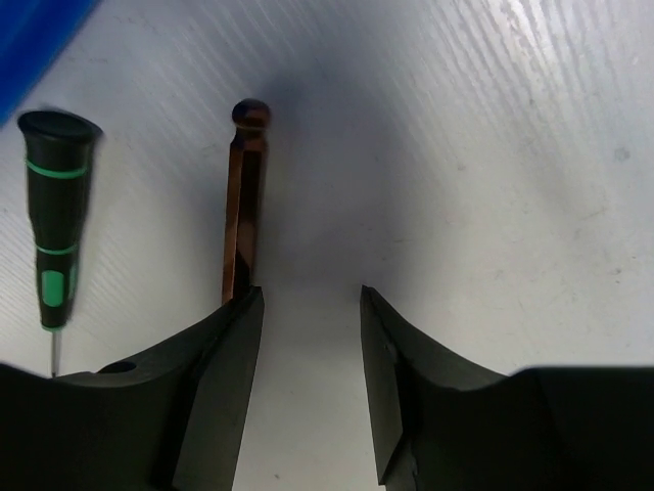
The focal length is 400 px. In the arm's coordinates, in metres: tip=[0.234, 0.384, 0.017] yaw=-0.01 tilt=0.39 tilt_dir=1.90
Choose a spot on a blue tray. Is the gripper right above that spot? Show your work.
Blue tray: at (37, 28)
Going straight down, the gripper lands at: (311, 291)
Error right in the image: about -0.072 m
Error up in the image: about 0.087 m
Image right, in the arm's axes = (cos(yaw), sin(yaw)) = (cos(-0.01), sin(-0.01)) = (1.000, -0.010)
Image up, in the arm's axes = (-sin(yaw), cos(yaw)) = (0.010, 1.000)
Move = error right * image right + error up * image up = -0.072 * (1.000, -0.010) + 0.087 * (0.010, 1.000) = (-0.071, 0.088) m
Goal = tip + move = (0.234, 0.384) + (-0.071, 0.088) = (0.163, 0.472) m
Length of the move = sqrt((-0.071)^2 + 0.088^2) = 0.113 m
Lined up (within 0.02 m)? 0.113 >= 0.02, so no
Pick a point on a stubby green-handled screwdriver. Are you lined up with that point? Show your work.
Stubby green-handled screwdriver: at (59, 138)
Going straight down, the gripper lands at: (311, 291)
Error right in the image: about -0.074 m
Error up in the image: about 0.058 m
Image right, in the arm's axes = (cos(yaw), sin(yaw)) = (cos(-0.01), sin(-0.01)) = (1.000, -0.010)
Image up, in the arm's axes = (-sin(yaw), cos(yaw)) = (0.010, 1.000)
Move = error right * image right + error up * image up = -0.074 * (1.000, -0.010) + 0.058 * (0.010, 1.000) = (-0.073, 0.059) m
Goal = tip + move = (0.234, 0.384) + (-0.073, 0.059) = (0.161, 0.443) m
Length of the move = sqrt((-0.073)^2 + 0.059^2) = 0.094 m
Lined up (within 0.02 m)? 0.094 >= 0.02, so no
